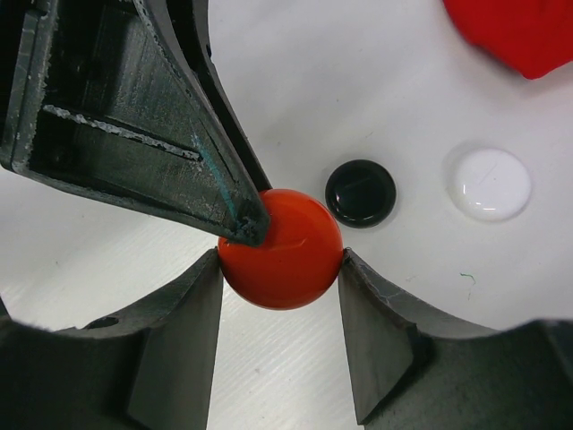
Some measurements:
4 inches wide hole, the white round case at (x=490, y=184) pass or not
Format: JSON -> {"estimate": true}
Tell me which of the round red charging case at (x=282, y=251) and the white round case at (x=490, y=184) sits nearer to the lens. Format: JSON -> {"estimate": "round red charging case"}
i need the depth for the black round case at (x=360, y=193)
Answer in inches. A rough figure will do. Format: JSON -> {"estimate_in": 9}
